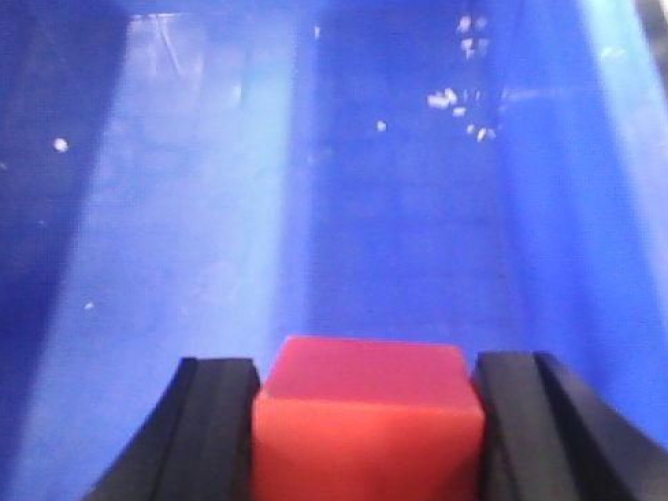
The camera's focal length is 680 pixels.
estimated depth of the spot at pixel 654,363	18.5 centimeters
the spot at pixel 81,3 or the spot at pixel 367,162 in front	the spot at pixel 367,162
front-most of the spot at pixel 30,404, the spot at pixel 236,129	the spot at pixel 30,404
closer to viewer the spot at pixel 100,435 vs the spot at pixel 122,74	the spot at pixel 100,435
